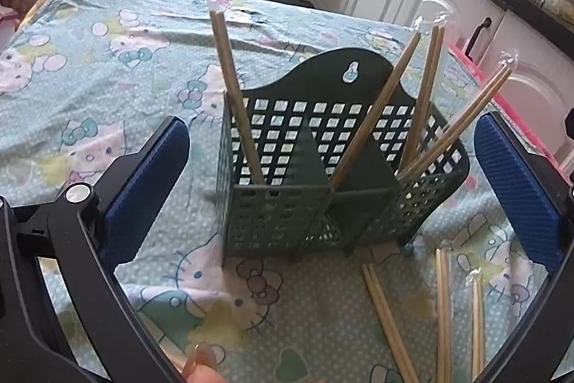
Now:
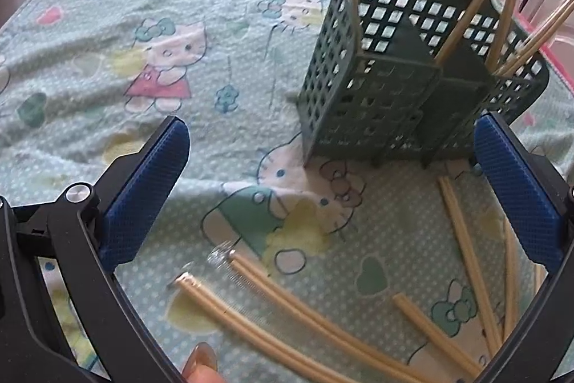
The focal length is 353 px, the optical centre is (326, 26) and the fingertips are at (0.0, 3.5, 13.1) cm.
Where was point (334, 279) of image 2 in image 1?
[254, 370]
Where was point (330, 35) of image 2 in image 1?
[227, 150]
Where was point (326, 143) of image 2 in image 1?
[236, 248]
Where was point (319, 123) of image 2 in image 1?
[223, 235]
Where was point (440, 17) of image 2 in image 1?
[345, 115]
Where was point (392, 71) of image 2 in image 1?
[280, 195]
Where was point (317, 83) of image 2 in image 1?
[221, 193]
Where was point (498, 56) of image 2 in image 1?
[417, 142]
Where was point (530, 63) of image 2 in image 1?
[448, 153]
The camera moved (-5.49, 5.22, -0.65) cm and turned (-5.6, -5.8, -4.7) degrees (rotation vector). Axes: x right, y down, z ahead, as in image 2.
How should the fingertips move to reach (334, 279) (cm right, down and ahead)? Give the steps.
In image 1: (254, 370)
Lens distortion: too large to triangulate
Estimated depth ≈ 17.6 cm
Right of the camera ≈ 0.5 cm
Down from the camera ≈ 15.7 cm
From the fingertips = (right, down, depth) − fingertips = (0.5, 15.7, 17.6) − (0.0, 3.5, 13.1) = (0.5, 12.2, 4.5) cm
Is that point where the fingertips would close? no
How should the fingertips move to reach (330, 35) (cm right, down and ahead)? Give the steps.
In image 1: (227, 150)
Lens distortion: too large to triangulate
Estimated depth ≈ 24.4 cm
Right of the camera = (x − centre x) × depth ÷ focal length = (330 − 326) × 24.4 ÷ 353 = 0.3 cm
Down from the camera = (y − centre y) × depth ÷ focal length = (35 − 26) × 24.4 ÷ 353 = 0.6 cm
From the fingertips = (right, down, depth) − fingertips = (0.3, 0.6, 24.4) − (0.0, 3.5, 13.1) = (0.3, -2.9, 11.3) cm
Is that point where the fingertips would close? no
